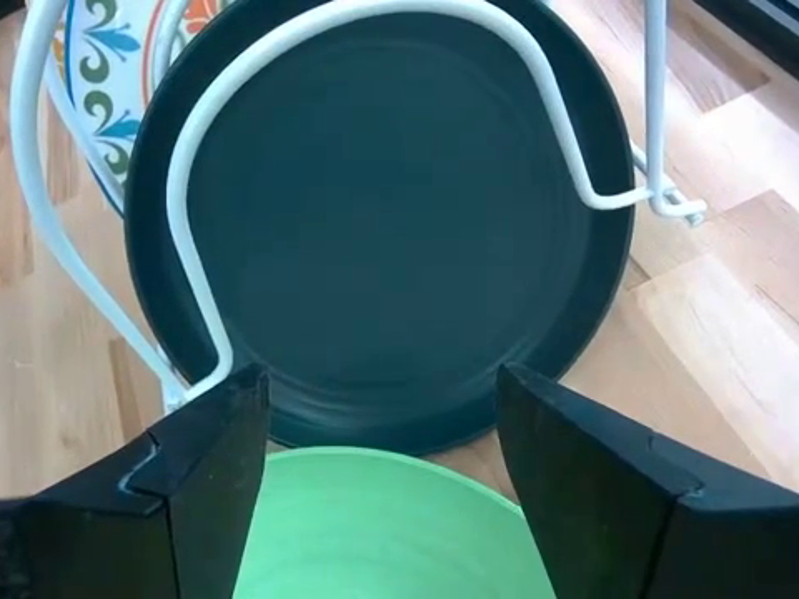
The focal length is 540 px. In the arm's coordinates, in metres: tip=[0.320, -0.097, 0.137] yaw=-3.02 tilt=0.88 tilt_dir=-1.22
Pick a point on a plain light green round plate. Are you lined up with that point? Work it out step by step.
Plain light green round plate: at (377, 526)
Where the gripper would land if lowered straight down: (466, 491)
Offset right in the image: about -0.034 m
Offset up in the image: about -0.015 m
Image right, in the arm's axes = (cos(yaw), sin(yaw)) = (cos(-3.02), sin(-3.02)) = (-0.993, -0.121)
Image up, in the arm's axes = (-sin(yaw), cos(yaw)) = (0.121, -0.993)
Move = offset right * image right + offset up * image up = -0.034 * (-0.993, -0.121) + (-0.015) * (0.121, -0.993) = (0.032, 0.019) m
Goal = tip + move = (0.320, -0.097) + (0.032, 0.019) = (0.352, -0.078) m
Distance to move = sqrt(0.032^2 + 0.019^2) = 0.037 m
Lined up (within 0.02 m)? 0.037 >= 0.02, so no
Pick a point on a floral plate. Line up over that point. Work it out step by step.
Floral plate: at (107, 32)
Where the gripper would land if lowered straight down: (466, 491)
Offset right in the image: about -0.109 m
Offset up in the image: about 0.151 m
Image right, in the arm's axes = (cos(yaw), sin(yaw)) = (cos(-3.02), sin(-3.02)) = (-0.993, -0.121)
Image up, in the arm's axes = (-sin(yaw), cos(yaw)) = (0.121, -0.993)
Move = offset right * image right + offset up * image up = -0.109 * (-0.993, -0.121) + 0.151 * (0.121, -0.993) = (0.127, -0.137) m
Goal = tip + move = (0.320, -0.097) + (0.127, -0.137) = (0.447, -0.234) m
Distance to move = sqrt(0.127^2 + (-0.137)^2) = 0.187 m
Lined up already (within 0.02 m)? 0.187 >= 0.02, so no
